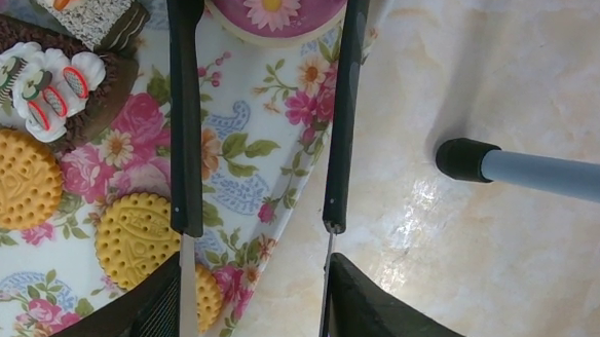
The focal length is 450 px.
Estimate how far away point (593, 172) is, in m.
0.153
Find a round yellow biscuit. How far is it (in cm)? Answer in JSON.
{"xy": [9, 176], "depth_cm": 20.6}
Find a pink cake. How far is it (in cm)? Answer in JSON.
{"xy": [276, 0], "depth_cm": 15.3}
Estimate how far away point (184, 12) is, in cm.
14.6
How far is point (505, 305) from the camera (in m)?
0.245
